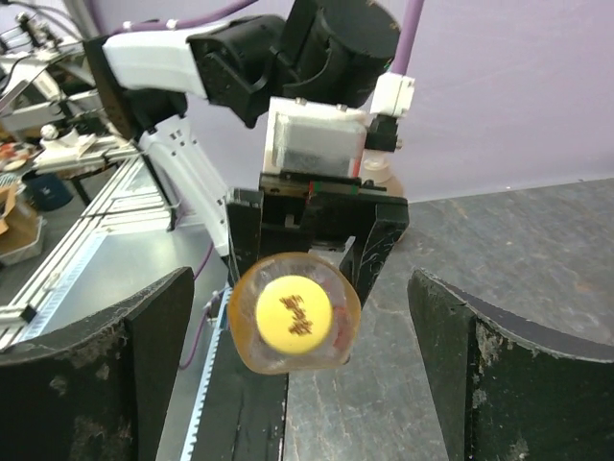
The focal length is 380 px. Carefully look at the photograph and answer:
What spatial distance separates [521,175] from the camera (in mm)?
808

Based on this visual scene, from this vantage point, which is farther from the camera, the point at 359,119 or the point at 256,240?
the point at 256,240

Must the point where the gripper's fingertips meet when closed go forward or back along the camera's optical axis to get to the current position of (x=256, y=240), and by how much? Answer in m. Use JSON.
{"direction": "forward", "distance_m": 0.081}

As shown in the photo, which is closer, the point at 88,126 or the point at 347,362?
the point at 347,362

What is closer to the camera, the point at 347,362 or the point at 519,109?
the point at 347,362

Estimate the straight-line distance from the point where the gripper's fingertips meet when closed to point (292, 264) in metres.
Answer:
0.031

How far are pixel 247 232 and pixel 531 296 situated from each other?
0.504 metres

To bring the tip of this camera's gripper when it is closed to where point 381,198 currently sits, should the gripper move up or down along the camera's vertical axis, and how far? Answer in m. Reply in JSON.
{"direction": "up", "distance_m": 0.038}

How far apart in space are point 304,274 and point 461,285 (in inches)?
19.28

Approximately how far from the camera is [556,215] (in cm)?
67.5

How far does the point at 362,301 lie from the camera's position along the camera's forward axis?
0.259 m

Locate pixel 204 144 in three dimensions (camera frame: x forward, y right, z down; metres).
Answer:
(0.794, -0.213, -0.184)

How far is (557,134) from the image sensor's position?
750 mm

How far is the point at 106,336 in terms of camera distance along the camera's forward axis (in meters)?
0.085

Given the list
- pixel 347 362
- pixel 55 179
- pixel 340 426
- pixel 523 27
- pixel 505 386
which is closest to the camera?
pixel 505 386

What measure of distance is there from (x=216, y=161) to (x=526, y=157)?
0.660m

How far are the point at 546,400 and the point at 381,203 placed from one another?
0.169m

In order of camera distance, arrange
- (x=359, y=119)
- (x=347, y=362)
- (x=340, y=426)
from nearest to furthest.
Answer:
(x=359, y=119)
(x=340, y=426)
(x=347, y=362)

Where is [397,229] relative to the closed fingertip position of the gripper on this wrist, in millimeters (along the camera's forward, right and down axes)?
(79, 58, -19)

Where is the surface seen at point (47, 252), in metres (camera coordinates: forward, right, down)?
(2.307, -1.599, 0.126)

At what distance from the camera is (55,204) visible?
2.732 metres

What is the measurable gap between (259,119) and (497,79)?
0.456 meters

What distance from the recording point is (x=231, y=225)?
22.2 cm

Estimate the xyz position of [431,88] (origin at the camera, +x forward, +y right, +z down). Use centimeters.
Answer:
(70.5, 23.7, -26.9)

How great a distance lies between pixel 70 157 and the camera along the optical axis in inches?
48.52

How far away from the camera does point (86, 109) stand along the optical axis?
2.347 ft

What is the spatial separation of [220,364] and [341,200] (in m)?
0.420
